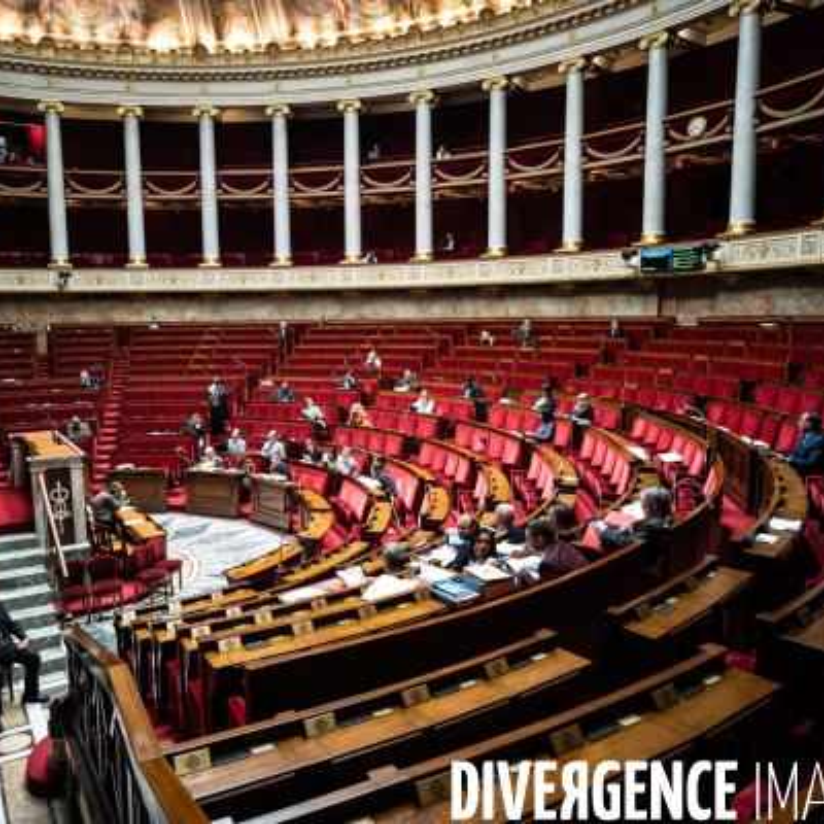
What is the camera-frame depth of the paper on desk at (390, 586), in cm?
488.7
